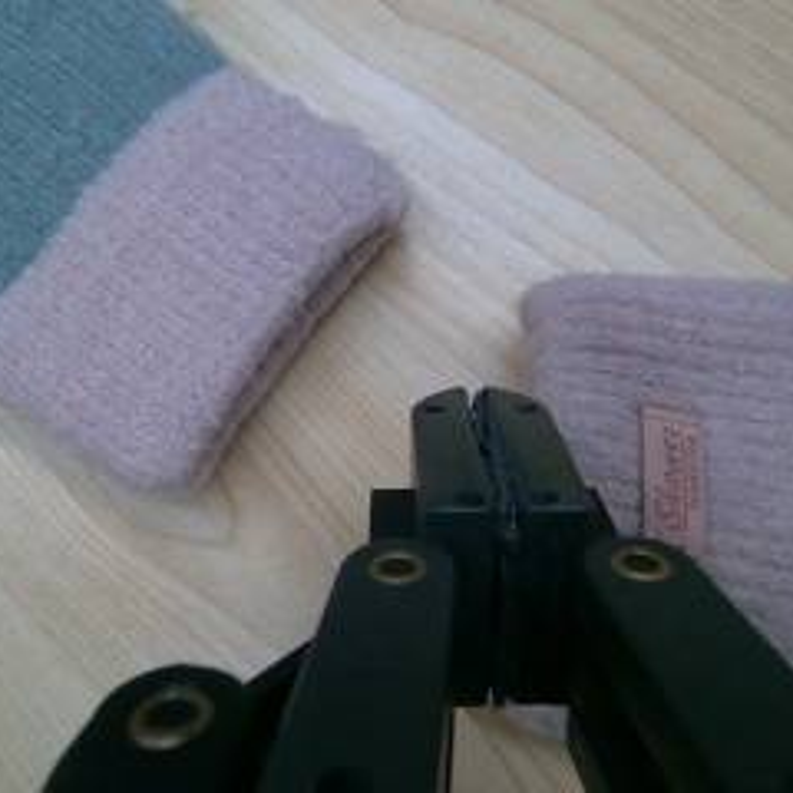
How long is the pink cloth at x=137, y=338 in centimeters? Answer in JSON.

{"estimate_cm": 7.8}

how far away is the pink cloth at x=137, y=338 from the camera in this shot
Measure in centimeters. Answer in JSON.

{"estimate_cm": 12.8}

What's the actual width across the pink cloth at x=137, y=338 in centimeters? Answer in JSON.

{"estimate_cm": 5.1}

